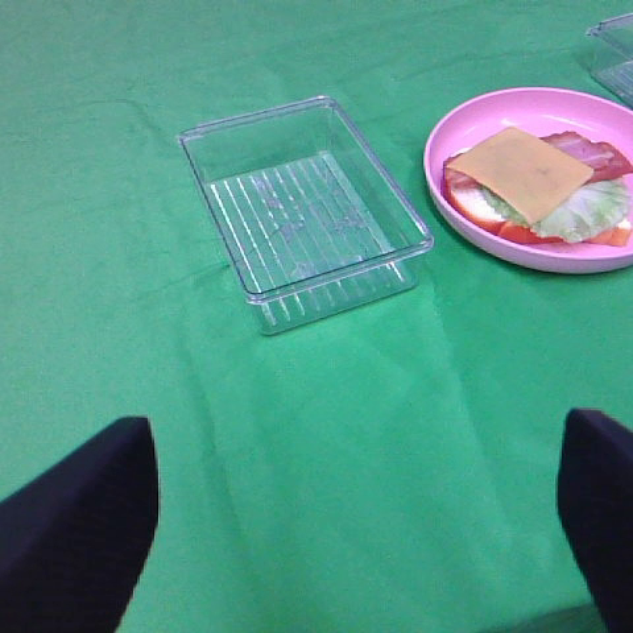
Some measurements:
1. If you want to line up with the thin yellow cheese slice located at (518,165), is it a left or a right move?
For the thin yellow cheese slice located at (518,165), it's right.
2. remaining end effector advance to the thin yellow cheese slice located at (518,165)? Measure in mm.
Approximately 407 millimetres.
